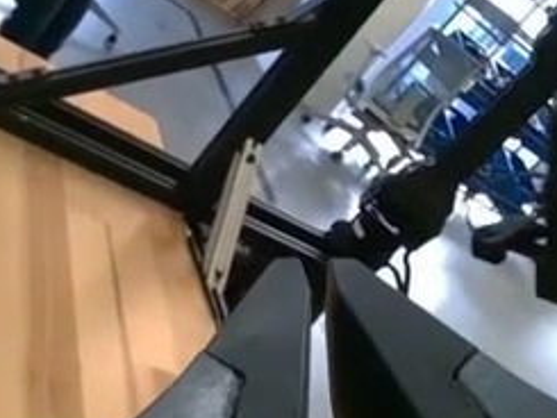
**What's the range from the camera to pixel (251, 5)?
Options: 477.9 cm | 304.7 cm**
477.9 cm

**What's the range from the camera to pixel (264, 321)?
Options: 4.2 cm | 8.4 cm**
8.4 cm

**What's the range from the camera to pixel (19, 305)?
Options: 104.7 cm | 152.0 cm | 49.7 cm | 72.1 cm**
49.7 cm

